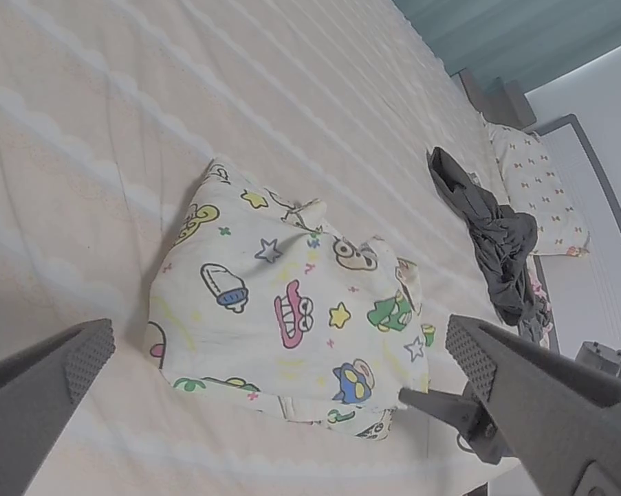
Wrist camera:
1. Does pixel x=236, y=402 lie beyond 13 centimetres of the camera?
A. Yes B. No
A. Yes
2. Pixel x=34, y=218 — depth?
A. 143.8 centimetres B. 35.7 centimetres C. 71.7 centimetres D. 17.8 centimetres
D. 17.8 centimetres
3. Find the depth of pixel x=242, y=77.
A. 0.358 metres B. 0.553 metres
A. 0.358 metres
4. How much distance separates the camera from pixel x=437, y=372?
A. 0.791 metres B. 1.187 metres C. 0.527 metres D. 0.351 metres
C. 0.527 metres
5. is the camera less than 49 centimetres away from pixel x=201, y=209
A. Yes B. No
A. Yes
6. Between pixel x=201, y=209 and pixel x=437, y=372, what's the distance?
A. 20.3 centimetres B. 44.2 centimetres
B. 44.2 centimetres
